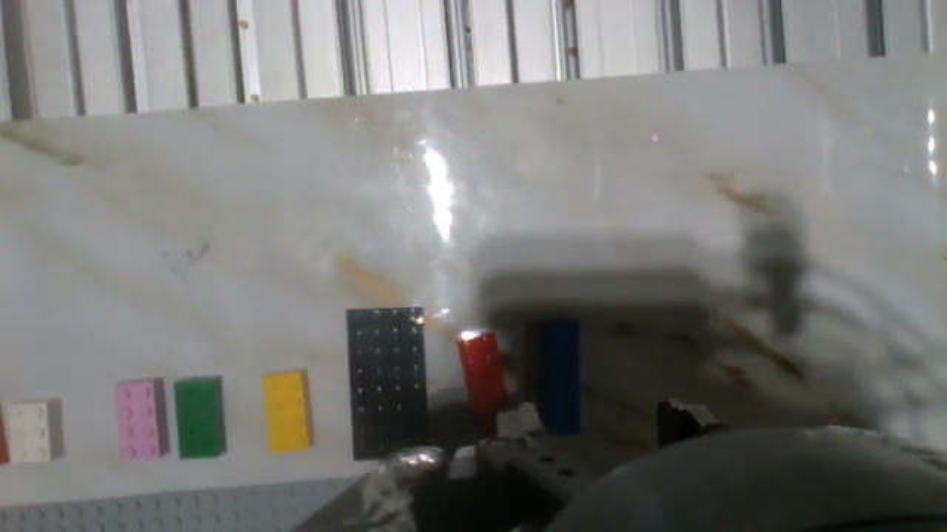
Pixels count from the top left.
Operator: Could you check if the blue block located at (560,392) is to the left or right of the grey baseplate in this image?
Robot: right
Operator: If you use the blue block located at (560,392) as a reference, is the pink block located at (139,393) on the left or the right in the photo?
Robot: left
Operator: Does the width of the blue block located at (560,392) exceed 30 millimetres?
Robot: no
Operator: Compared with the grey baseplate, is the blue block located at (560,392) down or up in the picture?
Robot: up
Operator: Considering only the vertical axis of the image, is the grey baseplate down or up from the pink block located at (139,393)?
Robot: down
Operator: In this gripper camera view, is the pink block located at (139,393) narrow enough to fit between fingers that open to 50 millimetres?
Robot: yes
